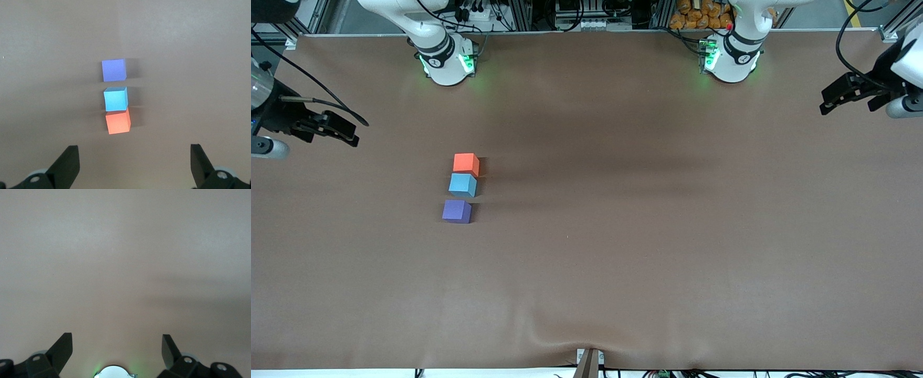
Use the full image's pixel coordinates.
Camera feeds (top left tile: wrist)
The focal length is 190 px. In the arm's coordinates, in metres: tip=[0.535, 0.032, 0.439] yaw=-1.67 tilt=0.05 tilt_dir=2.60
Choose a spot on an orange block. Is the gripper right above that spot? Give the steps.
Orange block: at (118, 122)
Where the gripper would land: (145, 75)
Gap right in the image: about -0.081 m
Gap up in the image: about -0.130 m
Image right, in the arm's axes = (cos(yaw), sin(yaw)) = (cos(-1.67), sin(-1.67)) = (-0.099, -0.995)
Image up, in the arm's axes = (-sin(yaw), cos(yaw)) = (0.995, -0.099)
Move = gap right * image right + gap up * image up = -0.081 * (-0.099, -0.995) + (-0.130) * (0.995, -0.099) = (-0.121, 0.093) m
Target = tip + move = (0.535, 0.032) + (-0.121, 0.093) = (0.414, 0.125) m
Distance to move = sqrt((-0.121)^2 + 0.093^2) = 0.153 m
Lined up (within 0.02 m)? 0.153 >= 0.02, so no
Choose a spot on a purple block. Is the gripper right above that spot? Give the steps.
Purple block: at (114, 69)
Where the gripper would land: (145, 75)
Gap right in the image: about -0.086 m
Gap up in the image: about 0.027 m
Image right, in the arm's axes = (cos(yaw), sin(yaw)) = (cos(-1.67), sin(-1.67)) = (-0.099, -0.995)
Image up, in the arm's axes = (-sin(yaw), cos(yaw)) = (0.995, -0.099)
Move = gap right * image right + gap up * image up = -0.086 * (-0.099, -0.995) + 0.027 * (0.995, -0.099) = (0.035, 0.083) m
Target = tip + move = (0.535, 0.032) + (0.035, 0.083) = (0.570, 0.115) m
Distance to move = sqrt(0.035^2 + 0.083^2) = 0.090 m
Lined up (within 0.02 m)? 0.090 >= 0.02, so no
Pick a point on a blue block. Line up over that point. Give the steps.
Blue block: at (116, 98)
Where the gripper would land: (145, 75)
Gap right in the image: about -0.084 m
Gap up in the image: about -0.058 m
Image right, in the arm's axes = (cos(yaw), sin(yaw)) = (cos(-1.67), sin(-1.67)) = (-0.099, -0.995)
Image up, in the arm's axes = (-sin(yaw), cos(yaw)) = (0.995, -0.099)
Move = gap right * image right + gap up * image up = -0.084 * (-0.099, -0.995) + (-0.058) * (0.995, -0.099) = (-0.049, 0.089) m
Target = tip + move = (0.535, 0.032) + (-0.049, 0.089) = (0.486, 0.121) m
Distance to move = sqrt((-0.049)^2 + 0.089^2) = 0.102 m
Already lined up (within 0.02 m)? 0.102 >= 0.02, so no
